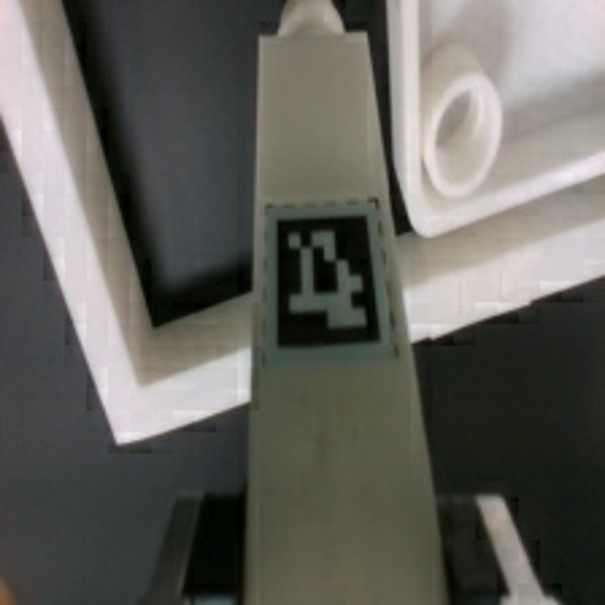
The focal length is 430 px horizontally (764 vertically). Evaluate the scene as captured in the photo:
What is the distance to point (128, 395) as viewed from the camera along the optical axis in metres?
0.226

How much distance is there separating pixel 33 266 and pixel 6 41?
0.083 metres

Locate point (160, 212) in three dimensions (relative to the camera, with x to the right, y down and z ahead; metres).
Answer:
(-0.076, -0.025, 0.223)

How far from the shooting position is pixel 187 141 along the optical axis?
0.696 ft

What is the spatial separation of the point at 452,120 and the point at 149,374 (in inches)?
6.79

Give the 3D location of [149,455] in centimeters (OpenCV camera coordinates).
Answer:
(-10.2, 5.8, 27.8)

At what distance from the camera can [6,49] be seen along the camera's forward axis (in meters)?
0.167

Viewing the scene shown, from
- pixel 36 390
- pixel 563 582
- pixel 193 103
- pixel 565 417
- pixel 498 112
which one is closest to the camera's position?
pixel 498 112

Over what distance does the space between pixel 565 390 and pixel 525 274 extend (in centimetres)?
10.1

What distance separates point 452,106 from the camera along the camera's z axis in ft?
0.684

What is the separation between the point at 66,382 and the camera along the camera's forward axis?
0.836 ft

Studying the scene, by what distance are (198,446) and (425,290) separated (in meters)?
0.156

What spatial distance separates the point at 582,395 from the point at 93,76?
0.312m

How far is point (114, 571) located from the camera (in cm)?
31.3

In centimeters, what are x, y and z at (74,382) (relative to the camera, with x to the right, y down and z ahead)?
(-13.8, 2.8, 25.5)

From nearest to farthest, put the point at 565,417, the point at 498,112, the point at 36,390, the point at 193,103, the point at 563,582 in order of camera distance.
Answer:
1. the point at 498,112
2. the point at 193,103
3. the point at 36,390
4. the point at 565,417
5. the point at 563,582

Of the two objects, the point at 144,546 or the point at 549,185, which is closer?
the point at 549,185

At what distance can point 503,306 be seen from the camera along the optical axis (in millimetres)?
222

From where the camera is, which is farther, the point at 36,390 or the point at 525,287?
the point at 36,390

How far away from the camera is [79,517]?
29.2 centimetres

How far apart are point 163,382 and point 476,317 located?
0.165 m

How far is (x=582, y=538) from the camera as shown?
0.338 m

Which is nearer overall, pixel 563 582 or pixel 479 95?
pixel 479 95
